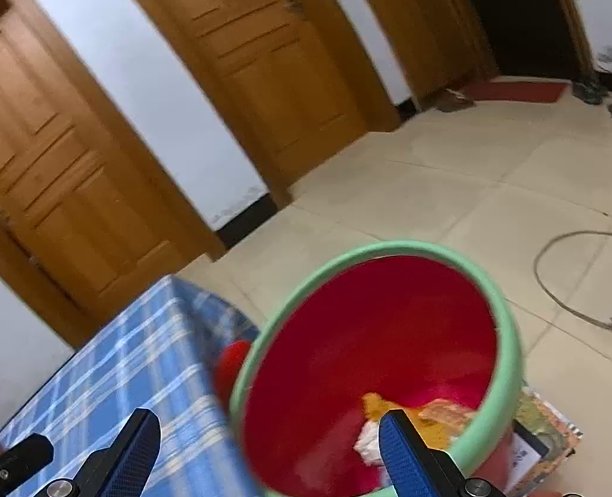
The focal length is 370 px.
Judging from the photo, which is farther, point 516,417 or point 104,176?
point 104,176

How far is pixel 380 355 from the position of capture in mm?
394

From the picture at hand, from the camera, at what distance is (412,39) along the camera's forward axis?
203.9cm

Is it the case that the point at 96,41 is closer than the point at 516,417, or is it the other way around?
the point at 516,417

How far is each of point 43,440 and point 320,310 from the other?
0.278m

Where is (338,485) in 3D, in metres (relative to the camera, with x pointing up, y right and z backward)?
(-0.267, 0.043, -0.355)

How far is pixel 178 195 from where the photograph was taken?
66.81 inches

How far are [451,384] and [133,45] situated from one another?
1.788 meters

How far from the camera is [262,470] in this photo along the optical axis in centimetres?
24.9

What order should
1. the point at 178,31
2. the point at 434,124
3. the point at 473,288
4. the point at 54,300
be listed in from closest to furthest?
the point at 473,288
the point at 178,31
the point at 54,300
the point at 434,124

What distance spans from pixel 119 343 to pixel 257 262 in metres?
1.231

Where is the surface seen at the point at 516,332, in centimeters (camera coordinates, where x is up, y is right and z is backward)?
(-4.8, 13.9, -20.7)

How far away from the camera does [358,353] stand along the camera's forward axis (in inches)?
15.31

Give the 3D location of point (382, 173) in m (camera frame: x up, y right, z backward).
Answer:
(0.381, 0.379, -1.774)

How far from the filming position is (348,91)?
2209 mm

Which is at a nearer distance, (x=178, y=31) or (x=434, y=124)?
(x=178, y=31)

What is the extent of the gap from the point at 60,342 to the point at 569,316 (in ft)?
6.979

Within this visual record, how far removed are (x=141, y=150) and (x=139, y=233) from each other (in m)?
0.512

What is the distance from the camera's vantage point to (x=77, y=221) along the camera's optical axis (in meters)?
1.704

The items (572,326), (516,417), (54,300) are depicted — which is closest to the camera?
(516,417)

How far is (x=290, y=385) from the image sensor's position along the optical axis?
1.163ft

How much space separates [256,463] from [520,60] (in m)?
2.857

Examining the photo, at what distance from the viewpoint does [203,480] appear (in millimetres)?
197
